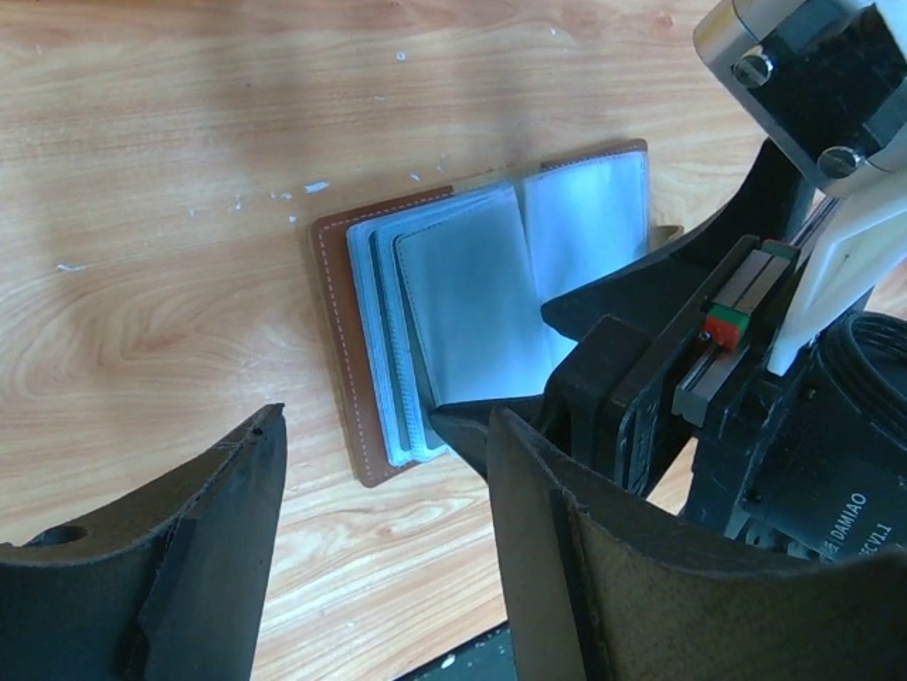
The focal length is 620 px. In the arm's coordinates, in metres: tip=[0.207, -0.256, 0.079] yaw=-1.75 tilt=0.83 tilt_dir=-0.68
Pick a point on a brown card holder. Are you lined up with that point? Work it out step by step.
Brown card holder: at (328, 233)
Going straight down, the gripper lands at: (286, 362)
Offset right in the image: about 0.011 m
Offset up in the image: about 0.044 m
Image right, in the arm's axes = (cos(yaw), sin(yaw)) = (cos(-1.75), sin(-1.75)) = (-0.178, -0.984)
Image up, in the arm's axes = (-sin(yaw), cos(yaw)) = (0.984, -0.178)
Move = offset right * image right + offset up * image up = 0.011 * (-0.178, -0.984) + 0.044 * (0.984, -0.178) = (0.041, -0.019) m
New position = tip + move = (0.207, -0.256) + (0.041, -0.019) = (0.248, -0.275) m
Distance to move = sqrt(0.041^2 + (-0.019)^2) = 0.045 m
Lined up (within 0.02 m)? 0.045 >= 0.02, so no
